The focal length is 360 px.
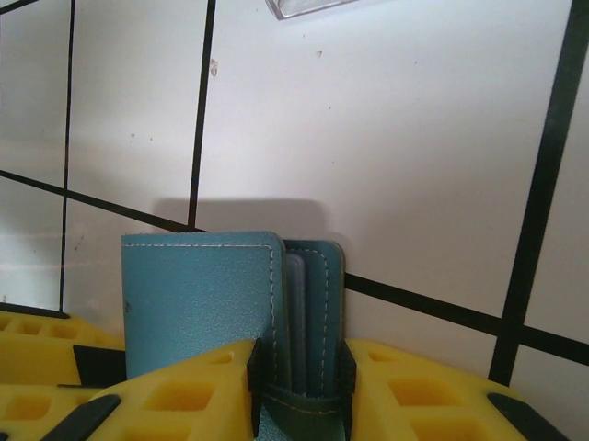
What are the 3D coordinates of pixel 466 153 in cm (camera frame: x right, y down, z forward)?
(3.6, -1.5, 7.7)

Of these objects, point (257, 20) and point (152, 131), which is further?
point (152, 131)

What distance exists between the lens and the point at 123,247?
0.121 m

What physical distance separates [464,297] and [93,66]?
17.7 cm

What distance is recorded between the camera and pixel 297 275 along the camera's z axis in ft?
0.300

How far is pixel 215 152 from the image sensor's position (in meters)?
0.120

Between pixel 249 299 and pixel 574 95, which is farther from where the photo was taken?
pixel 249 299

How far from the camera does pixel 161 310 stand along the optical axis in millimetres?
112

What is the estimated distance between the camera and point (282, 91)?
0.103 meters

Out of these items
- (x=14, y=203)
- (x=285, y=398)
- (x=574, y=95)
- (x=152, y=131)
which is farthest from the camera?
(x=14, y=203)

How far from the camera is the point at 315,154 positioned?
0.098m

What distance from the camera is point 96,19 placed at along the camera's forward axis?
16.0 centimetres

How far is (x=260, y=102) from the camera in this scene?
0.108m

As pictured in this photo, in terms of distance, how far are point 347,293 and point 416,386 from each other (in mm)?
30

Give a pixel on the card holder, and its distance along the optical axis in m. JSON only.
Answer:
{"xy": [198, 294], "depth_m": 0.105}

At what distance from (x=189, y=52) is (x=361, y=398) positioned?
119 millimetres

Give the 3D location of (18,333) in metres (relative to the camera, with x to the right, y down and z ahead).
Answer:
(-0.103, 0.041, 0.135)

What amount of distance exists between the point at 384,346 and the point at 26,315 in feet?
0.476
